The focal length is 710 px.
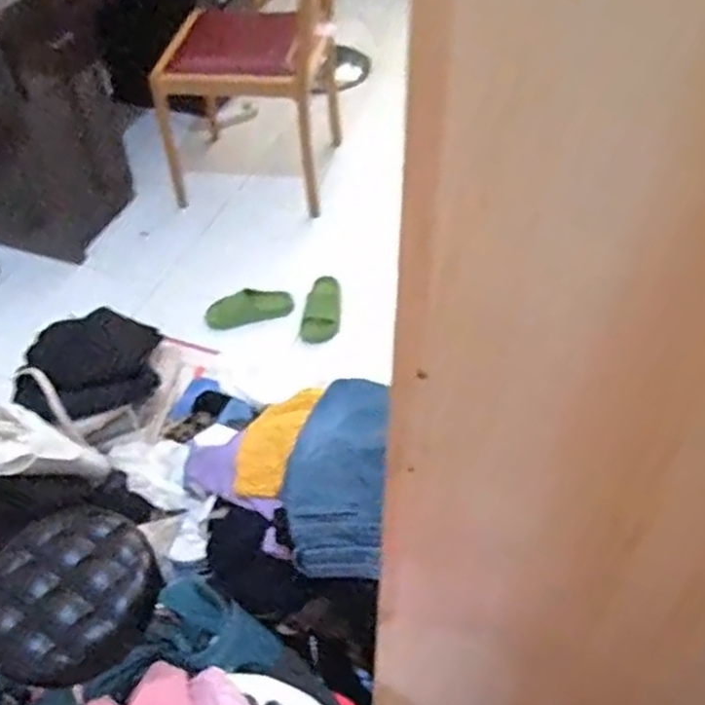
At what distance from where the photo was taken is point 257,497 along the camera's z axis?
124.7cm

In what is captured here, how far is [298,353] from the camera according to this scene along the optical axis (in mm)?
1930

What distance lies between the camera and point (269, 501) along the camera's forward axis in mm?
1237

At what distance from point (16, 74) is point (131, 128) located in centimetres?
38.0

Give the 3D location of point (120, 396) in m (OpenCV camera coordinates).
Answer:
(-0.550, 0.104, 1.624)

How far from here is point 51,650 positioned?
1.052 m

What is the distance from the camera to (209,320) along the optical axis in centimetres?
192.8

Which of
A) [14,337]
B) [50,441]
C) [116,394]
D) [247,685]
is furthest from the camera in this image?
[14,337]

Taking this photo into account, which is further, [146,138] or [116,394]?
[146,138]

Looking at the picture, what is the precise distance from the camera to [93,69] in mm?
2173

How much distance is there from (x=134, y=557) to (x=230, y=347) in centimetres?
86.6

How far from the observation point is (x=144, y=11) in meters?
2.177

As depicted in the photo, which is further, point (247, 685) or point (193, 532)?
point (193, 532)

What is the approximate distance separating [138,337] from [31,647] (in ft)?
2.784

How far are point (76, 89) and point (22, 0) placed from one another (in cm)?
27.6

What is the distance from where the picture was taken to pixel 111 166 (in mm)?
2290

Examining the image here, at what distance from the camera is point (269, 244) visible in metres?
2.133

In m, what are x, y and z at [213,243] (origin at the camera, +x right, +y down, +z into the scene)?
(-0.426, -0.324, 2.154)

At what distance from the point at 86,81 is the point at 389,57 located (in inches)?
35.90

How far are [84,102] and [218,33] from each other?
47.0 cm

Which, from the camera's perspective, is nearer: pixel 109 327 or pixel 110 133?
pixel 109 327

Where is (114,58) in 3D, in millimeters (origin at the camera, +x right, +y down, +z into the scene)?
(-730, -885, 2190)

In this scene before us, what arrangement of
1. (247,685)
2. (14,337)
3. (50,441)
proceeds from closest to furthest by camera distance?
(247,685)
(50,441)
(14,337)
